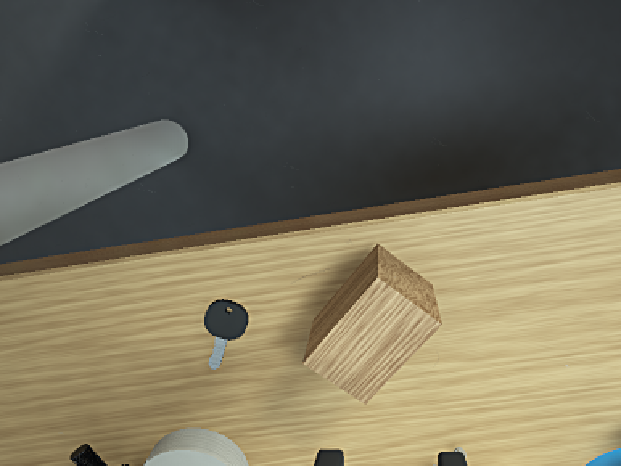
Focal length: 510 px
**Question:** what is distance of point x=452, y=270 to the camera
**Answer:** Roughly 0.270 metres from the viewpoint.

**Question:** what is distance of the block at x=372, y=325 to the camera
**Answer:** Roughly 0.235 metres from the viewpoint.

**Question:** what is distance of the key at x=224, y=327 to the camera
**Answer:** Roughly 0.295 metres from the viewpoint.

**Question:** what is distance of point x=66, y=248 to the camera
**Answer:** Roughly 1.323 metres from the viewpoint.

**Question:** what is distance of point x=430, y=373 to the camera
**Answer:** Roughly 0.292 metres from the viewpoint.

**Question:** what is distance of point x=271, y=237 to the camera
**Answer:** Roughly 0.279 metres from the viewpoint.

